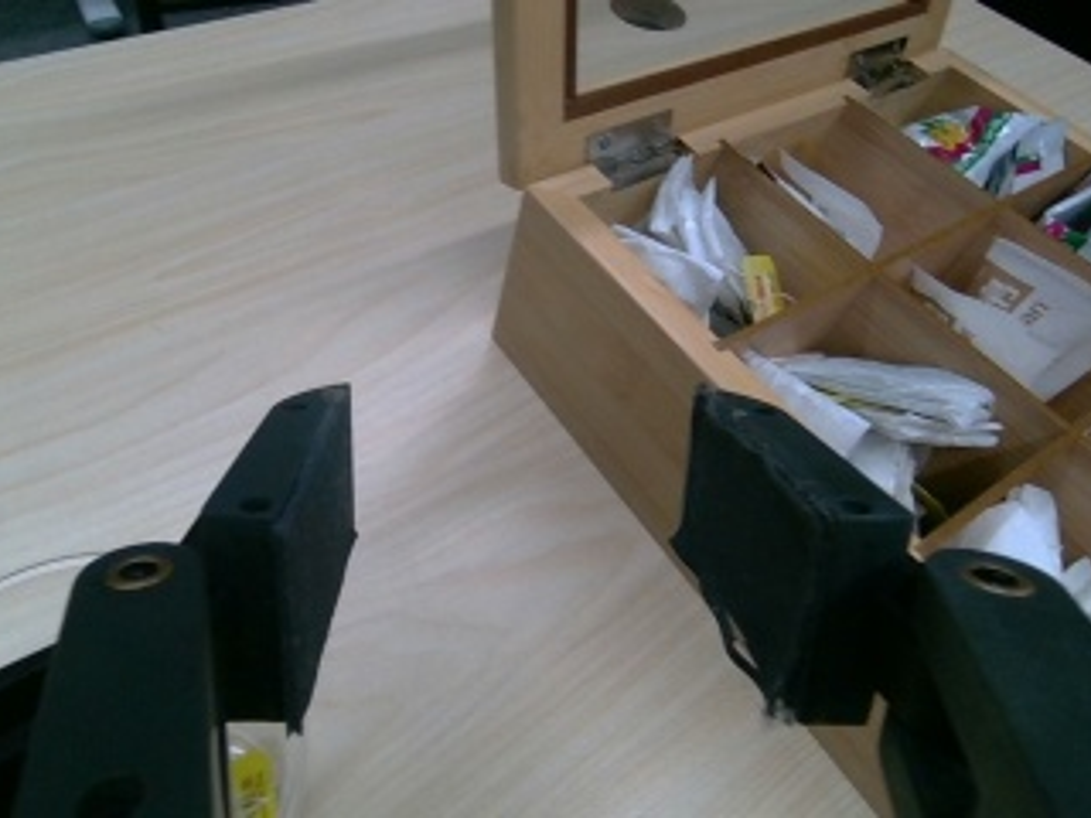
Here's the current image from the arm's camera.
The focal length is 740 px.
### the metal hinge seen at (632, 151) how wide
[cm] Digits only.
2.0

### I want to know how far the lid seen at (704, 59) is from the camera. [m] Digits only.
0.259

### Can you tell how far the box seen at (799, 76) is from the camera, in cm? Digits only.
28.1

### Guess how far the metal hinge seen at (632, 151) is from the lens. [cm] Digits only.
25.2

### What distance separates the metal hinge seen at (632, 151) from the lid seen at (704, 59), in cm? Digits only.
4.5

